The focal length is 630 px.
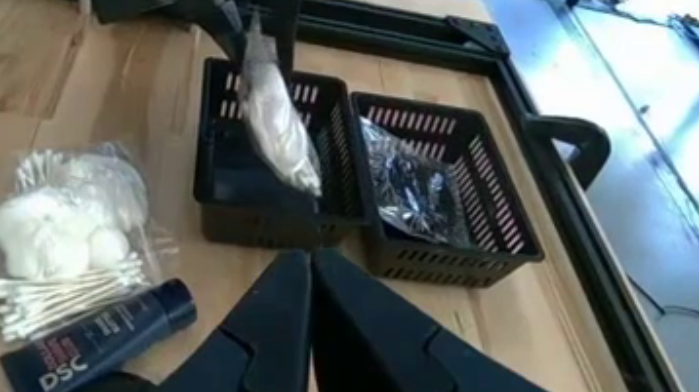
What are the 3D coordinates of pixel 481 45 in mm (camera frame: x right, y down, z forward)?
(137, -160, 691)

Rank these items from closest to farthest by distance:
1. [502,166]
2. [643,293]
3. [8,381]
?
1. [8,381]
2. [502,166]
3. [643,293]

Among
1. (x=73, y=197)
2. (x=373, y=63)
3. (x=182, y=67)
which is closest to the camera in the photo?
(x=73, y=197)

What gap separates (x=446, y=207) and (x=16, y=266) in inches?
11.87

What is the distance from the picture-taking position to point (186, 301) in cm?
35.1

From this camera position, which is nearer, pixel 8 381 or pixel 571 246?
pixel 8 381

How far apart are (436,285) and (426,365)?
1.284 feet

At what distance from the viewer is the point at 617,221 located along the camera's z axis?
204.9 cm

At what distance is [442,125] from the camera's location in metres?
0.528

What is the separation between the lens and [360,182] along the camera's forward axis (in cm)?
42.4

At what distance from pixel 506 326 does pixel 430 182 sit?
116 millimetres

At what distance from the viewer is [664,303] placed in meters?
1.836

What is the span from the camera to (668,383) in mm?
435

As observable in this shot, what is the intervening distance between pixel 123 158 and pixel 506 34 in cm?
260.2

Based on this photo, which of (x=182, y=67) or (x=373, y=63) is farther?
(x=373, y=63)

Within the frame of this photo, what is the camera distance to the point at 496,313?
0.454 metres

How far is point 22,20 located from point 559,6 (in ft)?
10.006

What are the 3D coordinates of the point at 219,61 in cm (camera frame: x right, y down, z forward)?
(-9.9, -10.3, 47.1)

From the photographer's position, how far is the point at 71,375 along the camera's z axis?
1.005 ft

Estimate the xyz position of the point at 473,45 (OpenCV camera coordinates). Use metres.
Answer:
(0.129, -0.160, 0.690)

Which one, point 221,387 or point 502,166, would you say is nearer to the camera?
point 221,387

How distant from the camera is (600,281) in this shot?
49.1 cm

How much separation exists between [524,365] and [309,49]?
35.3 centimetres
